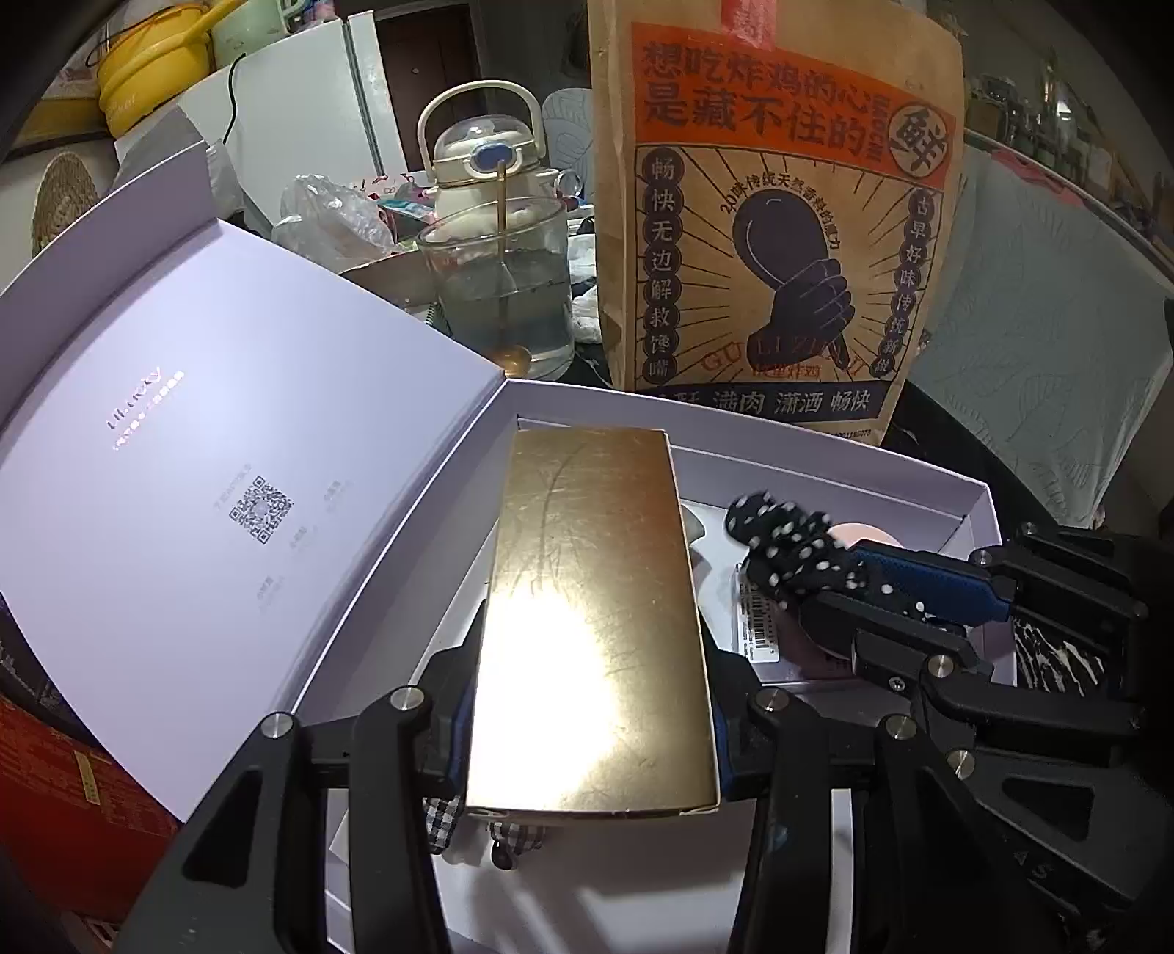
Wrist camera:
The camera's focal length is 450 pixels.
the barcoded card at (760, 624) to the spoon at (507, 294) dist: 23.7 centimeters
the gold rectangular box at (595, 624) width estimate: 4.4 centimeters
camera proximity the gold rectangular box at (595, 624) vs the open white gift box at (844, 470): The gold rectangular box
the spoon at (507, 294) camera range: 26.3 centimeters
